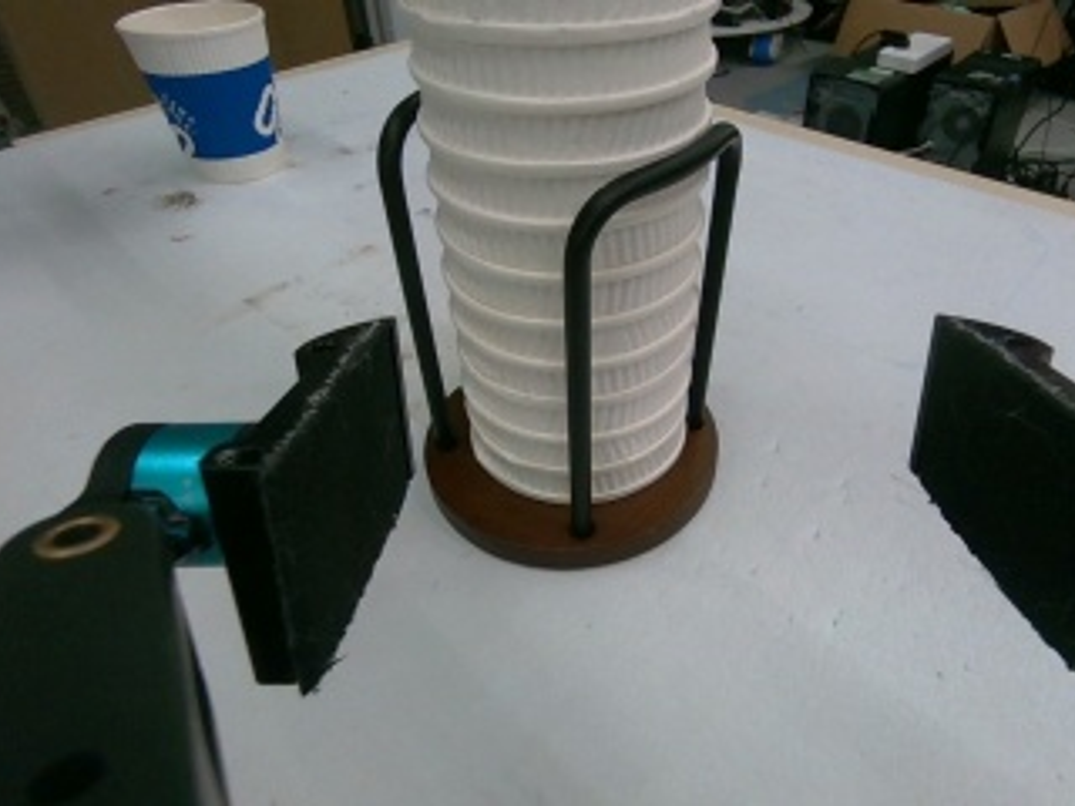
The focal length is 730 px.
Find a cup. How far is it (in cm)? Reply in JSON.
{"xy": [196, 41], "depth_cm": 41.1}
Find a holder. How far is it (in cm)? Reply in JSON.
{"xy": [542, 535], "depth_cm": 23.2}
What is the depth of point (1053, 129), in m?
2.101
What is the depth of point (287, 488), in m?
0.075
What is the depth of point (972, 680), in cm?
20.7
